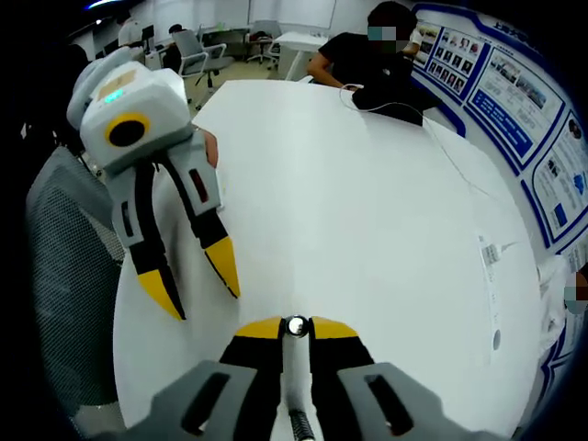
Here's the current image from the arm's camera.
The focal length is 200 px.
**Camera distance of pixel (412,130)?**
Somewhere near 0.408 m.

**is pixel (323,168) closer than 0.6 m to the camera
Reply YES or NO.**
YES

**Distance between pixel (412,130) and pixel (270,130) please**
Best guess: 0.384 m.

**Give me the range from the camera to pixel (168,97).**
It's roughly 0.071 m from the lens.

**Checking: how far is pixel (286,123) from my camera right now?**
The depth is 0.323 m.

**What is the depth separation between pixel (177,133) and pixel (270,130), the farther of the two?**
0.212 m, approximately.

